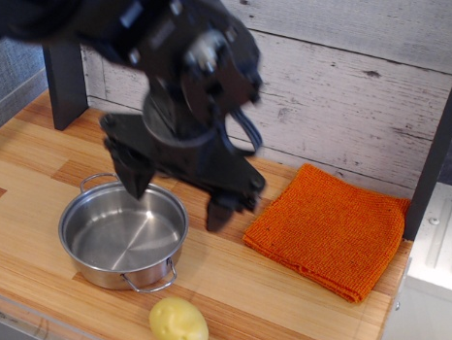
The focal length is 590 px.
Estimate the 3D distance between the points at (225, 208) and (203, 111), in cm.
9.1
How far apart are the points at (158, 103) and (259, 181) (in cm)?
7.7
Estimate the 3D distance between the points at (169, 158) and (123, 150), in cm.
4.0
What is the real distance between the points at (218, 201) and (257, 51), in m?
0.102
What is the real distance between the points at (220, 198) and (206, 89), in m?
0.093
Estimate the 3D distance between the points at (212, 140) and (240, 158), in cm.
1.9
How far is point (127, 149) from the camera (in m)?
0.347
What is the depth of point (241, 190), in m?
0.328
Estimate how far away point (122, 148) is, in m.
0.349
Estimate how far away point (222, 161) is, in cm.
33.1
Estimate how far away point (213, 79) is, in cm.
24.1
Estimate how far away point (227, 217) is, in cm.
34.9
